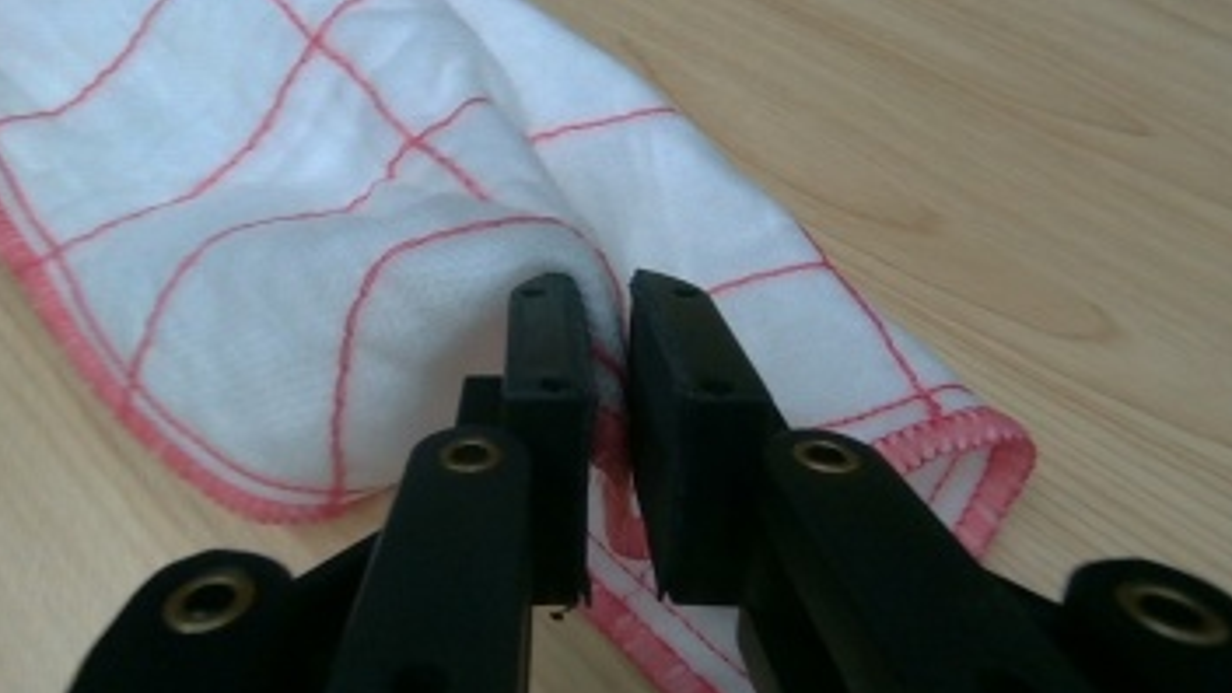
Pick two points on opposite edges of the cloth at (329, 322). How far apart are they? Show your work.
Real span ≈ 12.9 cm
Edges: (215, 494), (537, 11)
Span in the image = √((537 − 215)² + (494 − 11)²) = 580 px
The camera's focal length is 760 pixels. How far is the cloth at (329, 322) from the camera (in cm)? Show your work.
Distance = focal length × real span / span in the image = 760 × 12.9 / 580 = 16.9 cm
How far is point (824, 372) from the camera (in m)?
0.143
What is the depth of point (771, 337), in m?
0.149
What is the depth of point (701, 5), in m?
0.227
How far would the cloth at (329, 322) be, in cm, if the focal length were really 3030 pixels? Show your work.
Distance = focal length × real span / span in the image = 3030 × 12.9 / 580 = 67.4 cm
